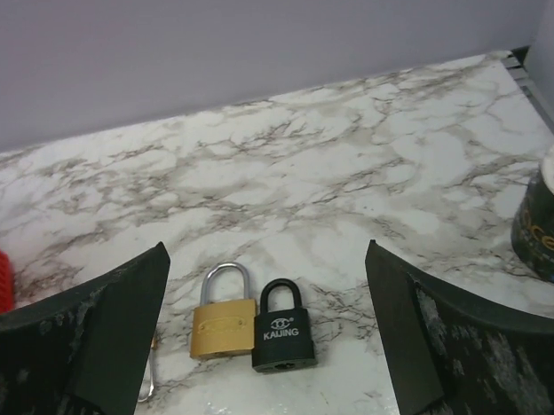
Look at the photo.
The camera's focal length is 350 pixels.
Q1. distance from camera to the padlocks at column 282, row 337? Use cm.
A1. approximately 30.9 centimeters

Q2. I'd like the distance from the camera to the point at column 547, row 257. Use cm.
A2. approximately 29.1 centimeters

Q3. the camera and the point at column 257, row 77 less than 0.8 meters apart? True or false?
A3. true

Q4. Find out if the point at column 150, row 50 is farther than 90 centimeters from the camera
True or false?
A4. false

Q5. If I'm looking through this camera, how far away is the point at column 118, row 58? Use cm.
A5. approximately 53.8 centimeters

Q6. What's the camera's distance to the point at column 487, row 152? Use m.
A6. approximately 0.409 meters

